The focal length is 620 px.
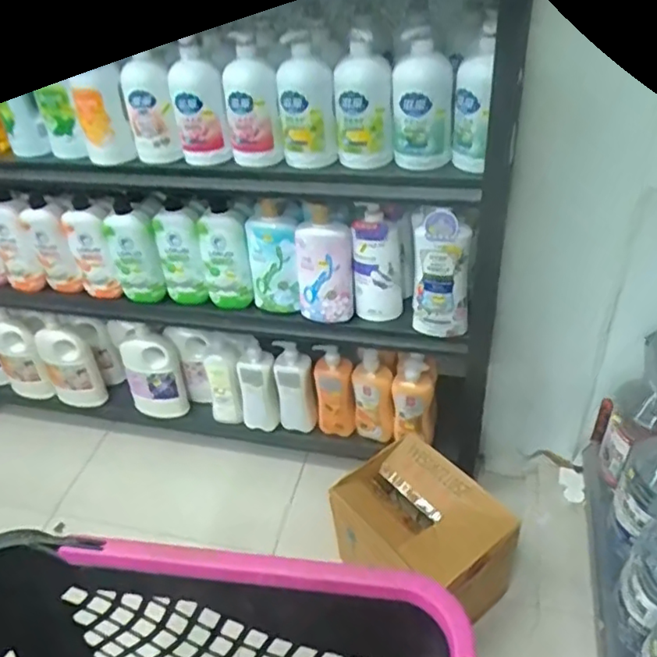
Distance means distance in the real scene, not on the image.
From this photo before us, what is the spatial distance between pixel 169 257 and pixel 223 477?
2.245 ft

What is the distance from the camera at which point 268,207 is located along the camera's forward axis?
1.26 metres

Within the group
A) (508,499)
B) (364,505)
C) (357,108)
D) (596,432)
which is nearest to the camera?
(357,108)

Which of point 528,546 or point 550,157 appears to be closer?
point 550,157

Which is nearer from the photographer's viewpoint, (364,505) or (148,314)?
(364,505)

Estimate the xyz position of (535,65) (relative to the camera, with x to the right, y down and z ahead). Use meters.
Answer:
(0.340, -0.431, 1.015)

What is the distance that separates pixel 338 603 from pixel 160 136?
818mm

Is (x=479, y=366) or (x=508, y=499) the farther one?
(x=508, y=499)

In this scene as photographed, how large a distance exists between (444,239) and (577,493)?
793mm

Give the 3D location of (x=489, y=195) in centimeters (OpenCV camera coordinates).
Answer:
(26.7, -22.1, 102.4)

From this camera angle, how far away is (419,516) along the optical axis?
1.35m

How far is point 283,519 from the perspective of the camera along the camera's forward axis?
1.73 m

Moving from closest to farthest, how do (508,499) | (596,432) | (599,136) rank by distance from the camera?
1. (599,136)
2. (596,432)
3. (508,499)

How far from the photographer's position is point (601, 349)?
1.36 metres

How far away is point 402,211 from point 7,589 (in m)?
0.86

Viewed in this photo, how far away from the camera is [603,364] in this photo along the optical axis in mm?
1368

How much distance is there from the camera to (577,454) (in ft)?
4.92

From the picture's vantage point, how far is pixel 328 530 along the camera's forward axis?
5.567 ft

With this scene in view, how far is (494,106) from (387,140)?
182 millimetres

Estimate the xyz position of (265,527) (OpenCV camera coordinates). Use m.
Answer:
(-0.177, 0.559, 1.740)

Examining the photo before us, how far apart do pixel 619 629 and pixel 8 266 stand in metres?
1.48

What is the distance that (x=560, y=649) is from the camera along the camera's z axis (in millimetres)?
1280

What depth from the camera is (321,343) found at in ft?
4.63
